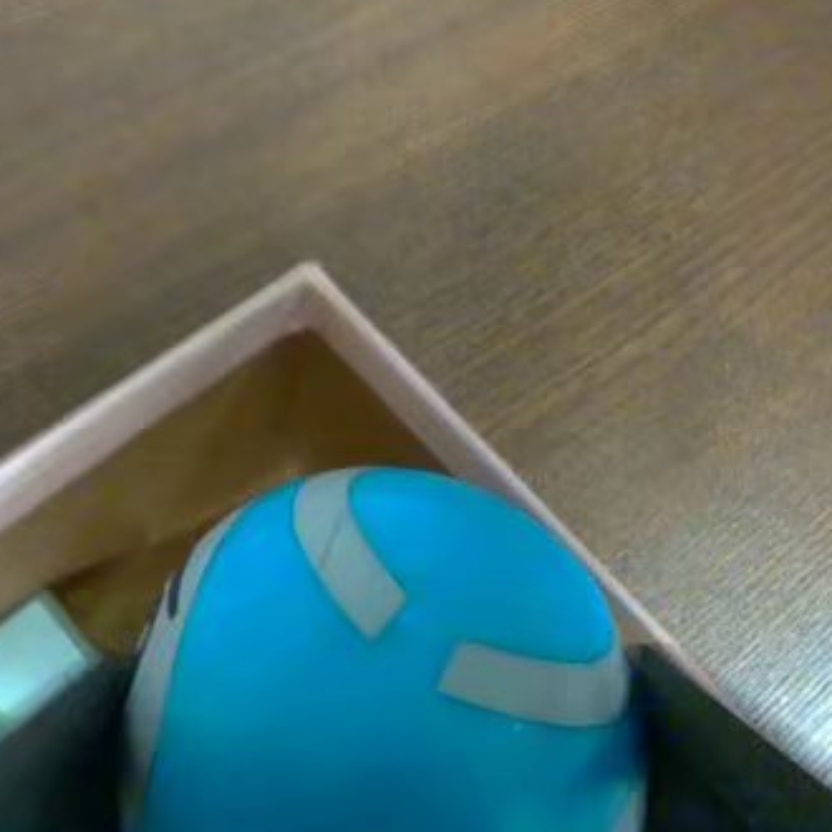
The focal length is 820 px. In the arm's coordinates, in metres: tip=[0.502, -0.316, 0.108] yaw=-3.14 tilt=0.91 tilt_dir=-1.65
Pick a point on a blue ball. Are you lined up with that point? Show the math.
Blue ball: pixel (376, 697)
Where the gripper would land if it went straight down: (379, 689)
Offset right in the picture ≈ -0.003 m
Offset up in the picture ≈ -0.003 m
Picture right, in the arm's axes = (cos(yaw), sin(yaw)) = (cos(-3.14), sin(-3.14)) = (-1.000, -0.002)
Picture up, in the arm's axes = (-sin(yaw), cos(yaw)) = (0.002, -1.000)
Move = offset right * picture right + offset up * picture up = -0.003 * (-1.000, -0.002) + (-0.003) * (0.002, -1.000) = (0.003, 0.003) m
Goal = tip + move = (0.502, -0.316) + (0.003, 0.003) = (0.505, -0.313) m
Length of the move = sqrt(0.003^2 + 0.003^2) = 0.004 m
Lined up (within 0.02 m)? 0.004 < 0.02, so yes
